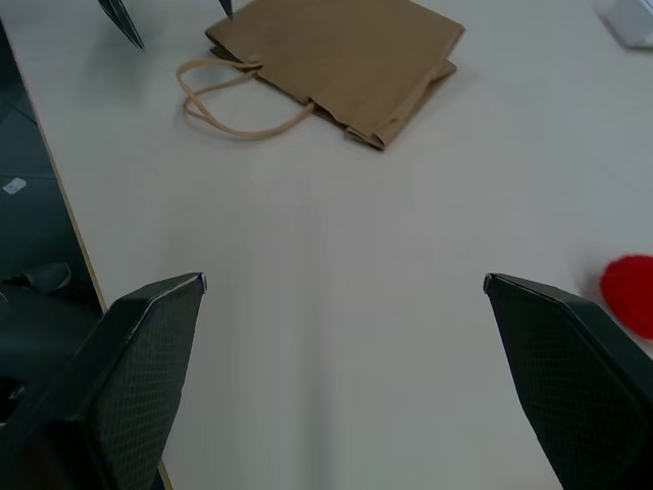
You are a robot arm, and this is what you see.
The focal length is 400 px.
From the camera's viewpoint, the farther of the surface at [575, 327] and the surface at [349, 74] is the surface at [349, 74].
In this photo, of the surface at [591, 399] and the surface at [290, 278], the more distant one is the surface at [290, 278].
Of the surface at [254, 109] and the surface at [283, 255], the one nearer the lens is the surface at [283, 255].
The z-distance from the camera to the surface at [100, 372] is 58 millimeters.
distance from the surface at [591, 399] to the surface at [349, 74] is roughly 310 millimeters
